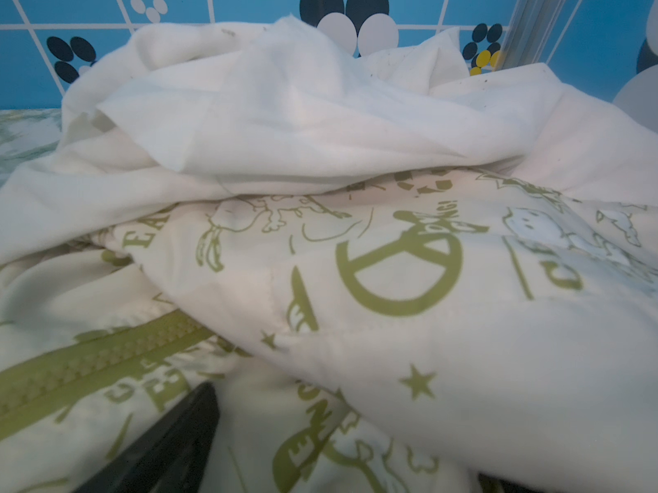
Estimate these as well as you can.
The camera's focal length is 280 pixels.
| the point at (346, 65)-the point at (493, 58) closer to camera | the point at (346, 65) |
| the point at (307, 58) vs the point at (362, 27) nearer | the point at (307, 58) |
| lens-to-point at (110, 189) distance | 103 mm |
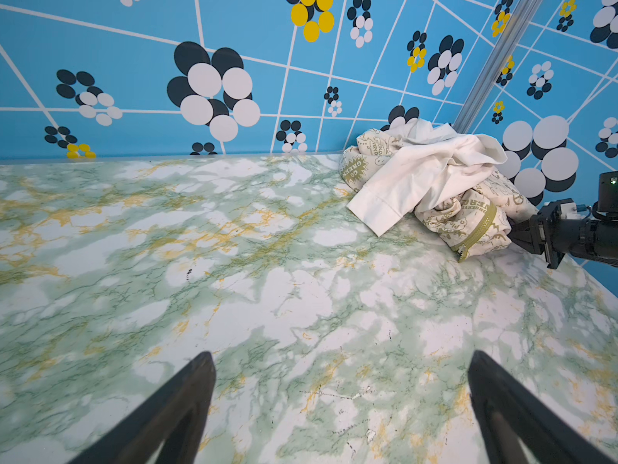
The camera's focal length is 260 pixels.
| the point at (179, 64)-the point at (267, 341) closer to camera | the point at (267, 341) |
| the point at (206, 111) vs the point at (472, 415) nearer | the point at (472, 415) |
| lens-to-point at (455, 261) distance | 474 mm |
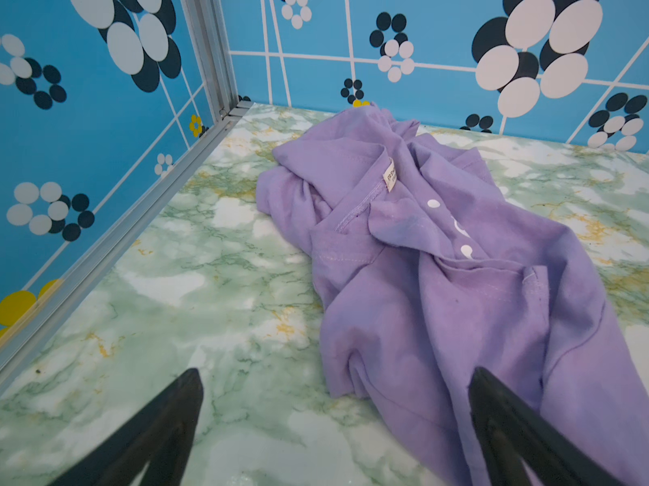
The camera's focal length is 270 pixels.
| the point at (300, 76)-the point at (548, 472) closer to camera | the point at (548, 472) |
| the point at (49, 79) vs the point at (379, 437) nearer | the point at (379, 437) |
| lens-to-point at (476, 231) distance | 232 mm |
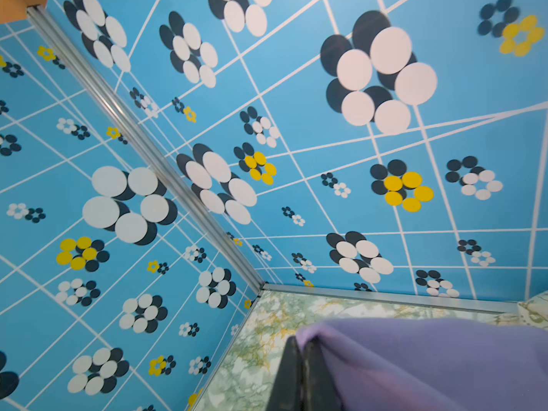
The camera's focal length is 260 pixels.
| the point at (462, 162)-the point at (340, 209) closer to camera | the point at (462, 162) |
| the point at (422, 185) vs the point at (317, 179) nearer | the point at (422, 185) |
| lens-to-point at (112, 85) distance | 726 mm |
